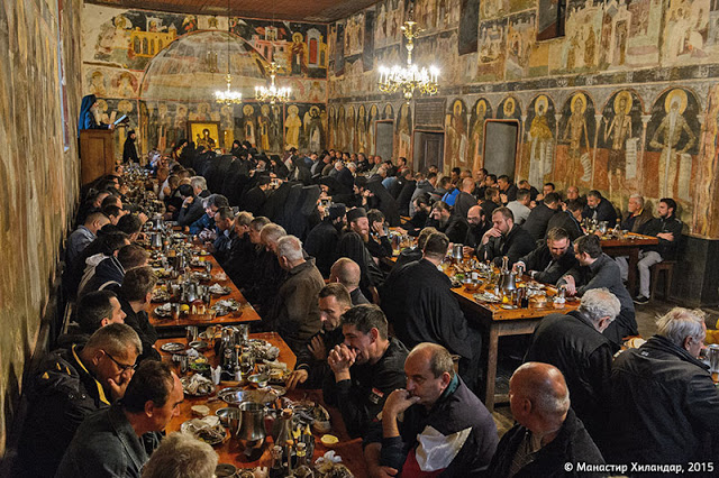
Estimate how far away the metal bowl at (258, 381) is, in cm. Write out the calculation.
Edges: (247, 380), (268, 380)
Actual size ≈ 15.1 cm
Size in pixels = 268 - 247 = 21 px
Focal length ≈ 600 px
Distance = focal length × actual size / size in pixels = 600 × 15.1 / 21 = 431.4 cm
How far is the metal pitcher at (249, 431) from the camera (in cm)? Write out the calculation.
Edges: (253, 402), (250, 460)
Actual size ≈ 32.5 cm
Size in pixels = √((253 - 250)² + (460 - 402)²) = 58 px
Distance = focal length × actual size / size in pixels = 600 × 32.5 / 58 = 336.2 cm
